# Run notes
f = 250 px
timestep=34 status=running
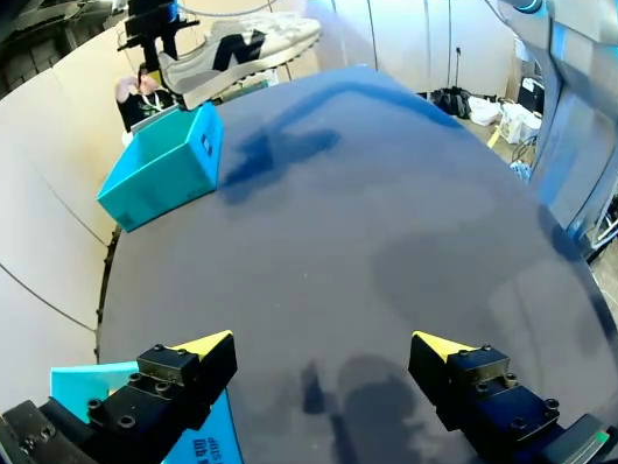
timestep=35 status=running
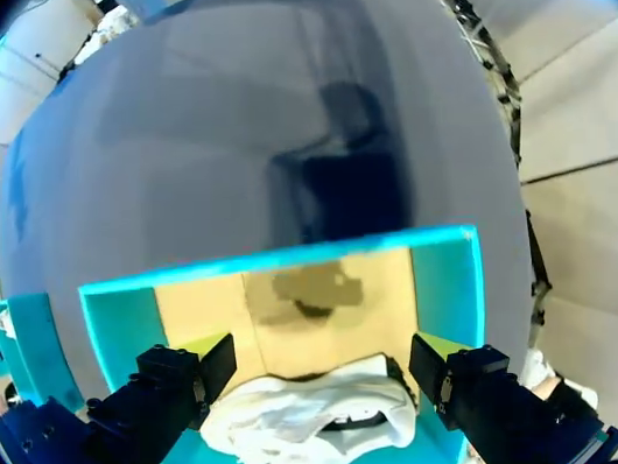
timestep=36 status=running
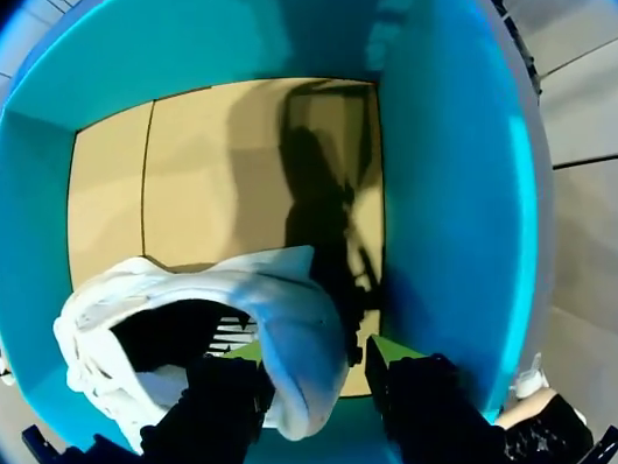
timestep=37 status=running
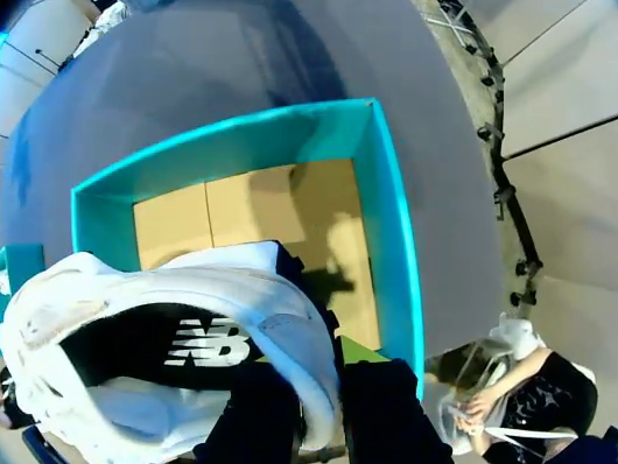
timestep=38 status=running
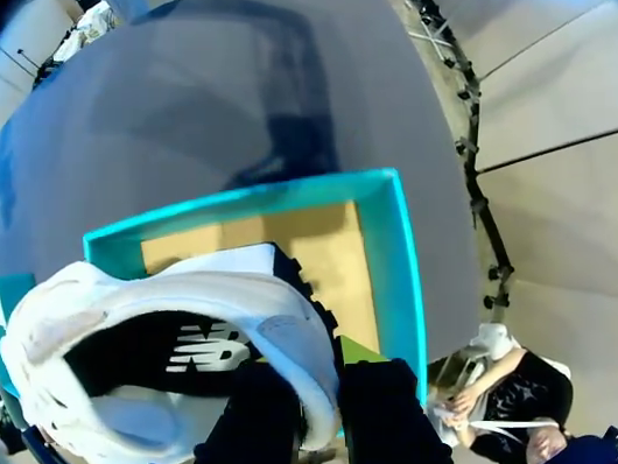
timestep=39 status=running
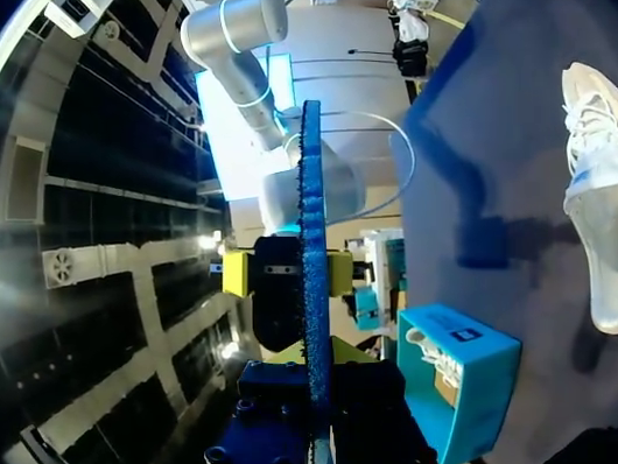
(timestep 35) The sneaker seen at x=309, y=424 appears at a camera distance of 194 millimeters.
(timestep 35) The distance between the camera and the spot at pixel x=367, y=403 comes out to 200 millimeters.
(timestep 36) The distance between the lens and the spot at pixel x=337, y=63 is 162 millimeters.
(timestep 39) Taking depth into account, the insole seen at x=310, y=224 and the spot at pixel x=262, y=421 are 66 millimeters apart.
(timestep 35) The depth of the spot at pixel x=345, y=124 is 307 millimeters.
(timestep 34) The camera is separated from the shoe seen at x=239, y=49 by 299 millimeters.
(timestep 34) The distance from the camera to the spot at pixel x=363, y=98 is 691 millimeters.
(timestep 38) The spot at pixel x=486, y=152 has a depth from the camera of 1072 millimeters.
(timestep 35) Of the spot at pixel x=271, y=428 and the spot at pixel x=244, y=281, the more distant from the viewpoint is the spot at pixel x=244, y=281.
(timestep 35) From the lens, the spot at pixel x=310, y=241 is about 301 millimeters away.
